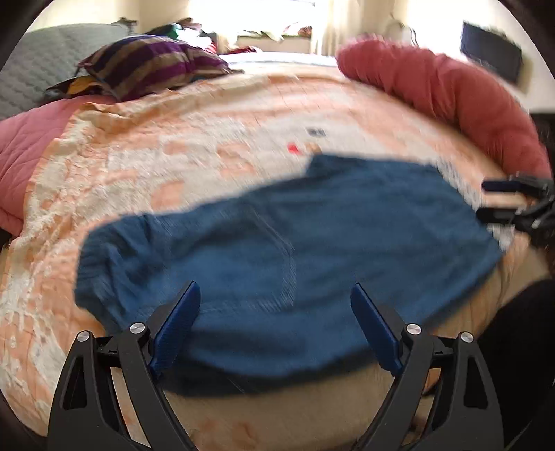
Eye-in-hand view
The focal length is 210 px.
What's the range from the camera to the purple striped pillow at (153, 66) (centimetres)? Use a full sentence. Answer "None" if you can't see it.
In this image, the depth of the purple striped pillow at (153, 66) is roughly 41.0 cm.
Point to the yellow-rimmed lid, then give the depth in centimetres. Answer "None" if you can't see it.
None
